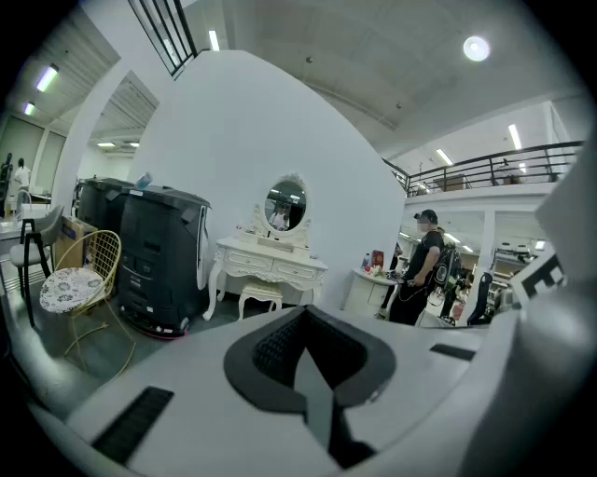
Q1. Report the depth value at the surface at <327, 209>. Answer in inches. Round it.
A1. 64 in

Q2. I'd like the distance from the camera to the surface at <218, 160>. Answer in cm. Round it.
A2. 129 cm

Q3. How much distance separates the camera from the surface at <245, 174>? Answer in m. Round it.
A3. 1.38 m

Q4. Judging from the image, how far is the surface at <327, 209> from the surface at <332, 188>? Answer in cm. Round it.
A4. 26 cm

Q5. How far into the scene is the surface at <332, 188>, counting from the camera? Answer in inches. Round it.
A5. 63 in

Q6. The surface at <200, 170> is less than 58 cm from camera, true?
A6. no

